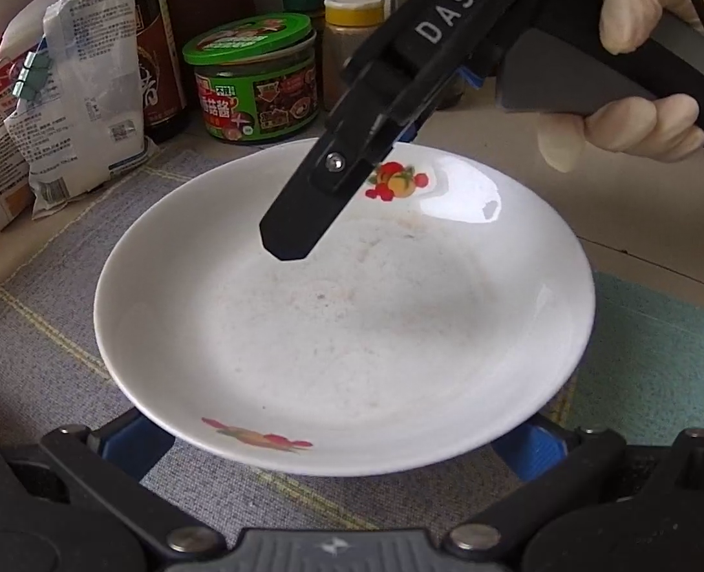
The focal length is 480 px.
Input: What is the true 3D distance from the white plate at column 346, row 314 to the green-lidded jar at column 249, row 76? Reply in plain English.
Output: 22.4 centimeters
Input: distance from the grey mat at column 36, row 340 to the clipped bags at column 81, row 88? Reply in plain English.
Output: That's roughly 17.8 centimeters.
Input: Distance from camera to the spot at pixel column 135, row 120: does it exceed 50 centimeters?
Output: no
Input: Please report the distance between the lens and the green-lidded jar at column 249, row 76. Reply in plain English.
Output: The depth is 31.2 centimeters.
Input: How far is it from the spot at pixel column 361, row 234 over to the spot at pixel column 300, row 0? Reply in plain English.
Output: 26.2 centimeters or so.
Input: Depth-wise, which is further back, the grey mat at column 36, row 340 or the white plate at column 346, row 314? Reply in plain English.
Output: I'd go with the grey mat.
